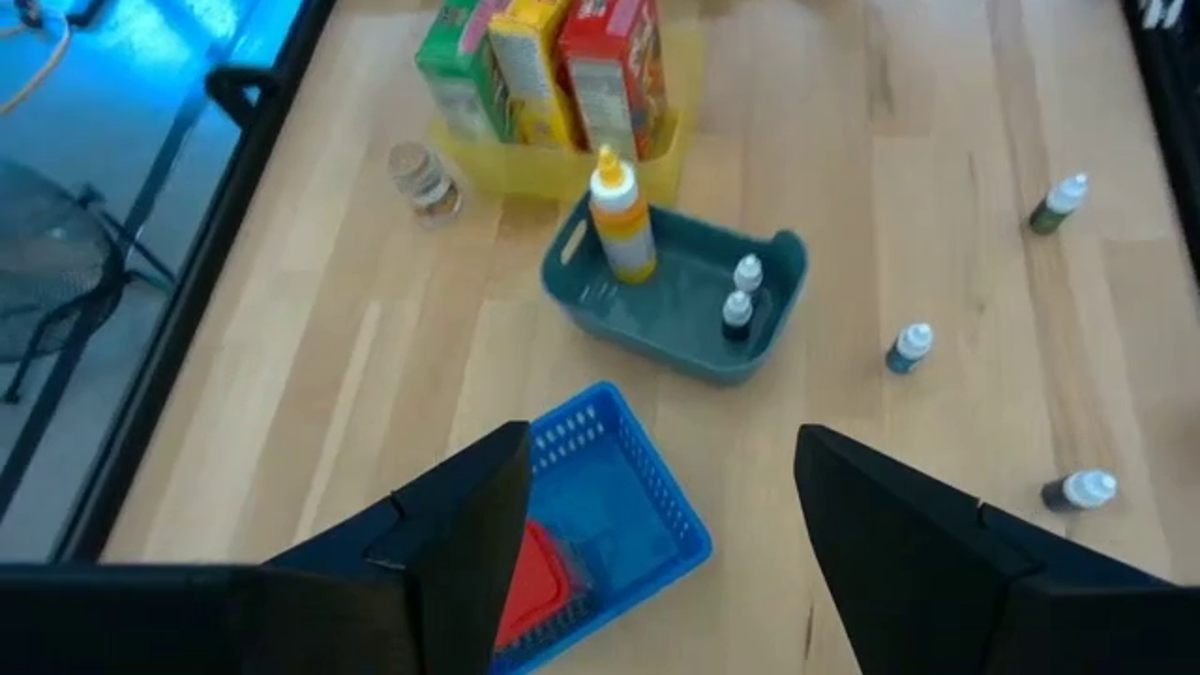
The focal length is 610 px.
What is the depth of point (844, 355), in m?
0.397
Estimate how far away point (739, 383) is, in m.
0.393
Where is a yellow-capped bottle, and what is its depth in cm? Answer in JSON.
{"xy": [623, 218], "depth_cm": 37.3}
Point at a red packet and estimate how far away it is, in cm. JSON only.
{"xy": [529, 585], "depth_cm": 28.9}
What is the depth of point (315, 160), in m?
0.548
